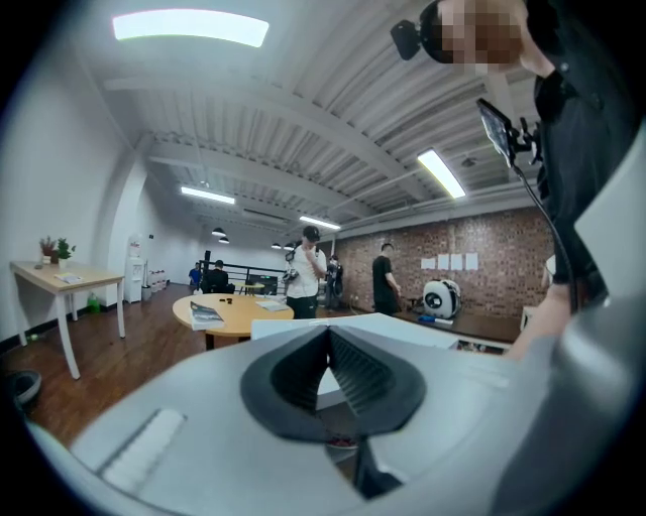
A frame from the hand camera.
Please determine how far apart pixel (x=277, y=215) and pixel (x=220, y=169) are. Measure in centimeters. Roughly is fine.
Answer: 227cm
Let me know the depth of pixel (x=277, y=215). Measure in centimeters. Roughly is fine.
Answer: 427cm
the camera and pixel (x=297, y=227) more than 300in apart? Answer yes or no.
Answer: no
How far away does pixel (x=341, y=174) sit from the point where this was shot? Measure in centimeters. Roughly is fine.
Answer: 258cm
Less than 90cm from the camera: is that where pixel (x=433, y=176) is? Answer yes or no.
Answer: no
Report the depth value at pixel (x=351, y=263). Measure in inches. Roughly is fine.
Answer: 177in
